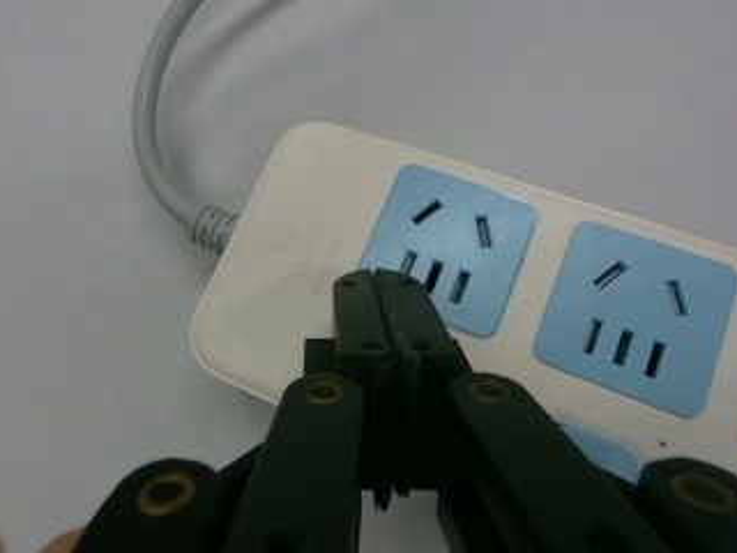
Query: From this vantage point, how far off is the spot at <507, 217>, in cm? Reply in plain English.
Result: In camera coordinates, the spot at <507, 217> has a depth of 12 centimeters.
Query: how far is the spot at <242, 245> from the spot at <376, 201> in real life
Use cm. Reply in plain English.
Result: A straight line from the spot at <376, 201> to the spot at <242, 245> would be 3 centimeters long.
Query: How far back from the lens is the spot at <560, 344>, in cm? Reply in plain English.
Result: From where the picture was taken, the spot at <560, 344> is about 11 centimeters away.
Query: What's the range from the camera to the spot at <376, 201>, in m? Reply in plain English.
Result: Seen from the camera, the spot at <376, 201> lies at a depth of 0.12 meters.
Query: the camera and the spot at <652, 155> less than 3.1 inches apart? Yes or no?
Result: No.
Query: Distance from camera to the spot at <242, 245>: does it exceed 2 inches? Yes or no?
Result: Yes.
